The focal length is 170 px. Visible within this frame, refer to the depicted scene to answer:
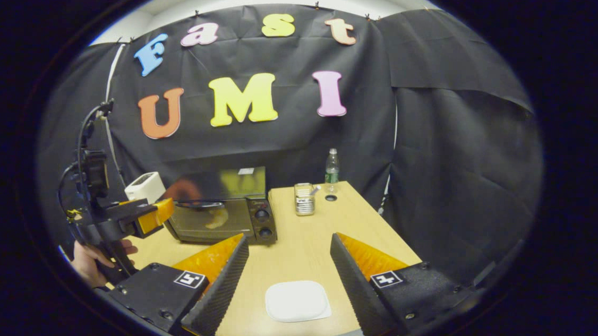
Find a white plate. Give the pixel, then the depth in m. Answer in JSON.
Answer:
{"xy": [298, 300], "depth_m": 0.279}

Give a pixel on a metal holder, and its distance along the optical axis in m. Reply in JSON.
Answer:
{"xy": [304, 199], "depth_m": 0.636}

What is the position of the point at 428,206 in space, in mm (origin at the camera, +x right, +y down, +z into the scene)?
(731, 237, 716)

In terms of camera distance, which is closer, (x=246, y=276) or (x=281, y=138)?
(x=246, y=276)

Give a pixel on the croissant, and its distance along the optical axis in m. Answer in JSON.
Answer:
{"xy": [217, 218], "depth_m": 0.418}

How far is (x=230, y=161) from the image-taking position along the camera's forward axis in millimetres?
850

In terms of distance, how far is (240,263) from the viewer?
0.108 m

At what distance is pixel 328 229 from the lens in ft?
1.796

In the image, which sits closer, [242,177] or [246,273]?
[246,273]

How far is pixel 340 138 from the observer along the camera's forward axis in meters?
0.925

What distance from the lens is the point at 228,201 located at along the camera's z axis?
0.401 m

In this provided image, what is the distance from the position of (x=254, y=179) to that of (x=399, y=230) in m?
1.021

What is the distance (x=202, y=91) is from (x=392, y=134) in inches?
44.79

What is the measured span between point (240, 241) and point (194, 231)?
1.415 ft

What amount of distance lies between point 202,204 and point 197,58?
89.5cm

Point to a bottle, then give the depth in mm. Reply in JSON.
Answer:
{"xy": [332, 167], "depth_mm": 745}

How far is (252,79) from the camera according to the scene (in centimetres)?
75.5

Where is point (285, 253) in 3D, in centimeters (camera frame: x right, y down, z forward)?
(-3.5, 29.1, 44.4)

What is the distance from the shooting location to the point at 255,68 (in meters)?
0.736

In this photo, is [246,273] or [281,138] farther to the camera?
[281,138]

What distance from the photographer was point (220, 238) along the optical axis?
44.6cm
